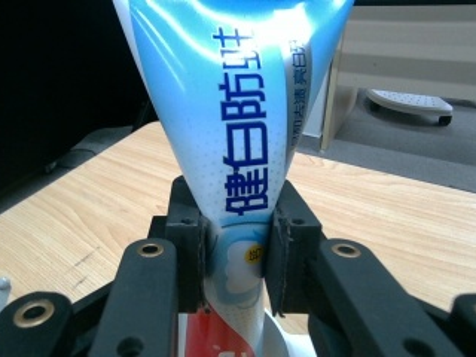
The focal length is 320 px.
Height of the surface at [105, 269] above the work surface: 0.000 m
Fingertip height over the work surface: 0.164 m
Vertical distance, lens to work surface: 0.233 m
